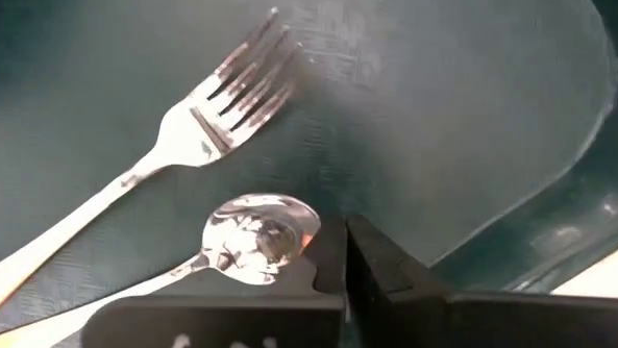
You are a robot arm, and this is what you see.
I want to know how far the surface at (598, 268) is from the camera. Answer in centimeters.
~11.7 centimeters

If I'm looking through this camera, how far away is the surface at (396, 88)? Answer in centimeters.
~12.7 centimeters

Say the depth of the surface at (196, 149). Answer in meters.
~0.132 meters

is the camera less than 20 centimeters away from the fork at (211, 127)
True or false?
true

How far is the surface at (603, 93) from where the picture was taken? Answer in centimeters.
~12.2 centimeters

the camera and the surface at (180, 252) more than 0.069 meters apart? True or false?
true

